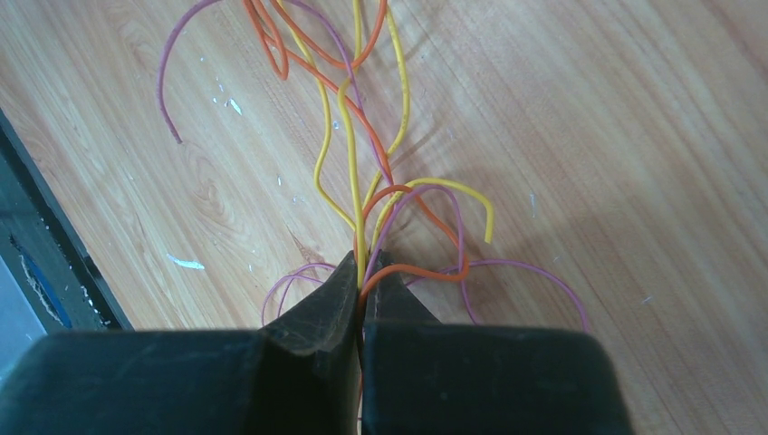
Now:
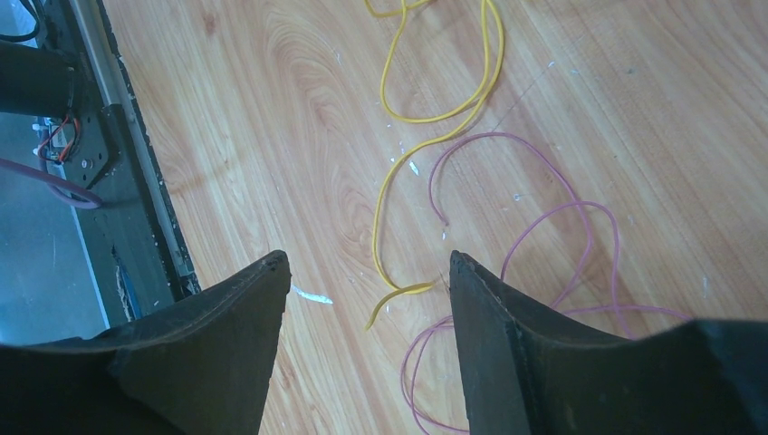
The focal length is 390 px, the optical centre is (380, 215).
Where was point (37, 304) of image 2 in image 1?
out of view
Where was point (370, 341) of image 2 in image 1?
[245, 303]
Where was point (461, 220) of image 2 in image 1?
[290, 161]
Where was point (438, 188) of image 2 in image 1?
[263, 127]
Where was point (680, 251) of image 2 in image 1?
[504, 165]
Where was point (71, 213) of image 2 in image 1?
out of view
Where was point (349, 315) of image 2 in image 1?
[221, 279]
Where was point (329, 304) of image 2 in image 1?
[201, 269]
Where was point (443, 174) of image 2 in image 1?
[263, 109]
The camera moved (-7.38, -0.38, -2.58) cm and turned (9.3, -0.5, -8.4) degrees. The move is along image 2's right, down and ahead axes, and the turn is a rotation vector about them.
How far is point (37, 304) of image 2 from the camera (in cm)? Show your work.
Same point in image 1: out of view, so can't triangulate
Depth ≈ 48.8 cm
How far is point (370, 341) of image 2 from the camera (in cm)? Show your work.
Same point in image 1: (245, 303)
Lens distortion: small
Without the rotation = (245, 303) rotated by (-9.3, 0.5, 8.4) degrees = (226, 350)
Shift in x = 226 − 370 = -144 px
Pixels from centre = 226 − 380 = -154 px
Depth = (focal length × move right − pixels from centre × move ahead) ÷ shift = (390 × (-7.38) − (-154) × (-2.58)) ÷ (-144) = (-2878.2 − 397.32) ÷ (-144) = -3275.52 ÷ (-144) = 22.7 cm
